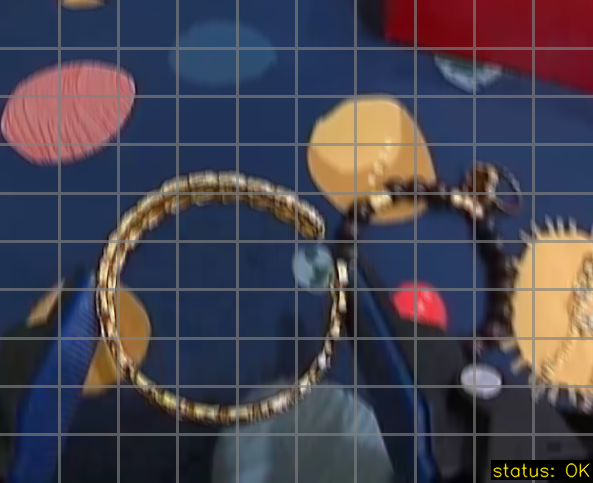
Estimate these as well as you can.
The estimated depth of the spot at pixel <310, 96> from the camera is 0.199 m.
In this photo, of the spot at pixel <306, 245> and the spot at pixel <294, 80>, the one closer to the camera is the spot at pixel <306, 245>.
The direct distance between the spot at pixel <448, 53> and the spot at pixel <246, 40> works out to 0.085 m.
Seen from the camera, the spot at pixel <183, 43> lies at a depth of 0.203 m.
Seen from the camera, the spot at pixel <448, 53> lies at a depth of 0.219 m.
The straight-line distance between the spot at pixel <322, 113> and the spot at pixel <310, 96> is 0.009 m.
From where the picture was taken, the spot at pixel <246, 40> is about 0.209 m away.
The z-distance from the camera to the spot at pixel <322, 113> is 0.196 m.
